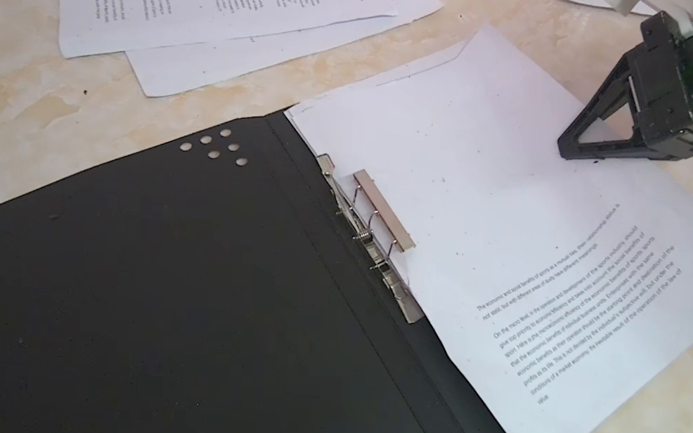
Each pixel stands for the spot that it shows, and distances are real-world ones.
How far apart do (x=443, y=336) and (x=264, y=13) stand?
337 mm

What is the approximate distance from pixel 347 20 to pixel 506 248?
27.1 centimetres

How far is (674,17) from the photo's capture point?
265 mm

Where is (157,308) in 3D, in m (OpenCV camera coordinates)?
(-0.111, 0.053, 0.304)

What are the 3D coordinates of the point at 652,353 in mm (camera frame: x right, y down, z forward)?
(206, 87, 289)

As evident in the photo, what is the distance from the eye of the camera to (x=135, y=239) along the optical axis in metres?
0.33

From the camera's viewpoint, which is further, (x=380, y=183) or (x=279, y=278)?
(x=380, y=183)

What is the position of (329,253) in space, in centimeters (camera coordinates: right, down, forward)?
(-1.0, 2.4, 32.6)

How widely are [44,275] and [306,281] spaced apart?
15.5 cm

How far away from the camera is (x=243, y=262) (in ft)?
1.05

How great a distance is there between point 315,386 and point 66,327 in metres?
0.15

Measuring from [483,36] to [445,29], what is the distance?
0.04 meters

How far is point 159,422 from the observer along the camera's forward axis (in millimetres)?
268

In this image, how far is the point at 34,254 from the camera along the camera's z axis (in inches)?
12.78

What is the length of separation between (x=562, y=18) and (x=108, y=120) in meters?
0.45

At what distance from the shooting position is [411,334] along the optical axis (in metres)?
0.29

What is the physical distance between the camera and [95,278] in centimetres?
31.5

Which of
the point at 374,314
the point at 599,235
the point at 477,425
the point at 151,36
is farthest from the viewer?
the point at 151,36

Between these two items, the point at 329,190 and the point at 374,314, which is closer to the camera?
the point at 374,314

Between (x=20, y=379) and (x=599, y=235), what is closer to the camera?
(x=20, y=379)

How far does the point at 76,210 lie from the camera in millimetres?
342

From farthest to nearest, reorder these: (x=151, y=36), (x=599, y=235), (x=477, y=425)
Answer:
(x=151, y=36), (x=599, y=235), (x=477, y=425)

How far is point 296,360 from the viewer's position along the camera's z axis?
0.938ft
